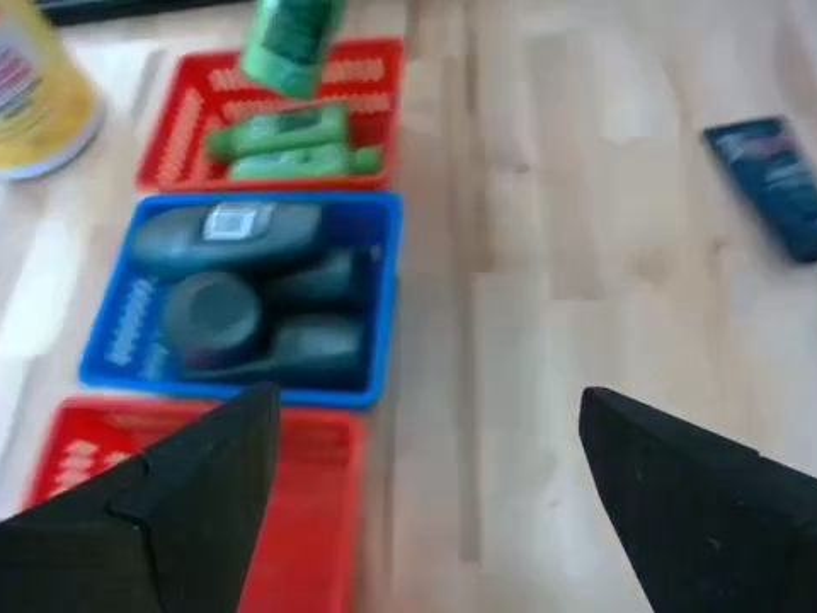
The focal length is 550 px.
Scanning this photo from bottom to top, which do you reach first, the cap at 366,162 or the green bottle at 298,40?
the cap
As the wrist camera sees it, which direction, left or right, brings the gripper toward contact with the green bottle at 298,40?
left
